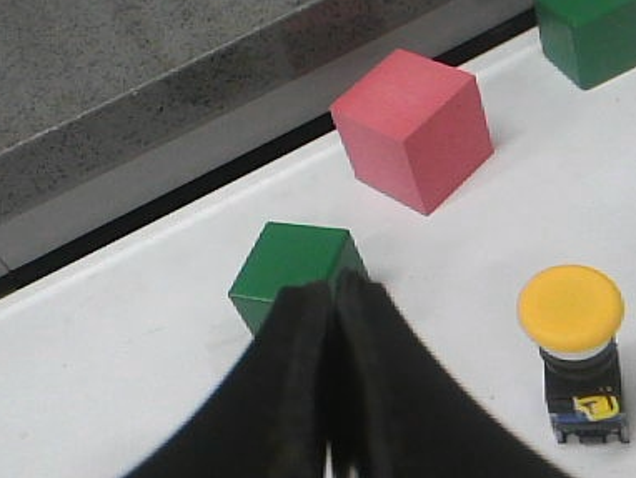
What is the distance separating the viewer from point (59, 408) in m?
0.455

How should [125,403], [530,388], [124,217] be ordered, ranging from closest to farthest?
[530,388] < [125,403] < [124,217]

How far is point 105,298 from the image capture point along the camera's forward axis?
1.631 feet

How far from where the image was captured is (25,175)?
1.553 ft

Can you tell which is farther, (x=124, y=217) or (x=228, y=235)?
(x=124, y=217)

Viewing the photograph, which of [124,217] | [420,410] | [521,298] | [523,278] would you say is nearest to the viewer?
[420,410]

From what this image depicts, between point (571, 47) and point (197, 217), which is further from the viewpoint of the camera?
point (197, 217)

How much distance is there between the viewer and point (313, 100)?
0.521 m

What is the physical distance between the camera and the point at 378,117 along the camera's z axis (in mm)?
434

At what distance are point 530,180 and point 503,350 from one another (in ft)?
0.355

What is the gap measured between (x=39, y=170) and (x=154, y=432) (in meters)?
0.164

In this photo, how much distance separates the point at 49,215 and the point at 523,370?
30.1 centimetres

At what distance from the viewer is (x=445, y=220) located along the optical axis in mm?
452

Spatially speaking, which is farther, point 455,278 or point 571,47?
point 571,47

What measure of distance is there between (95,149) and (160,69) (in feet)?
0.198

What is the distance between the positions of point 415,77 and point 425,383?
1.243ft

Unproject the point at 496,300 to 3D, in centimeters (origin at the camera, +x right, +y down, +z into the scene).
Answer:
(8.8, 3.0, 40.9)

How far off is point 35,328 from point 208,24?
0.208 meters

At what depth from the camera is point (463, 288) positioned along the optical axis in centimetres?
41.9

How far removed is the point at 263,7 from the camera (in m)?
0.478

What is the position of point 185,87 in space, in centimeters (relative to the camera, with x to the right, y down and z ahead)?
(-7.7, -8.8, 47.1)

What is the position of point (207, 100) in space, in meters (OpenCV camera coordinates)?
(-0.066, -0.082, 0.482)

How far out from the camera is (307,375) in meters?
0.088
